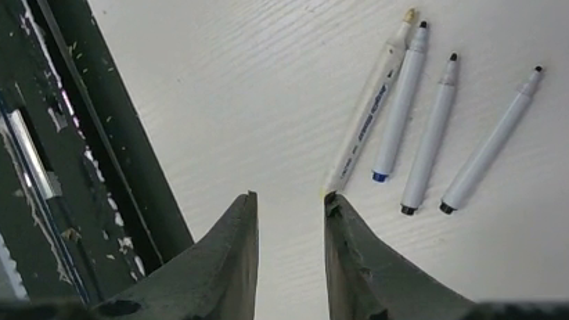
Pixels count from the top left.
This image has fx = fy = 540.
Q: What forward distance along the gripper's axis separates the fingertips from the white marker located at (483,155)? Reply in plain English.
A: Around 83 millimeters to go.
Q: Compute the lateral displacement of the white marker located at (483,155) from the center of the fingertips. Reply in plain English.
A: Should be 96 millimeters to the right.
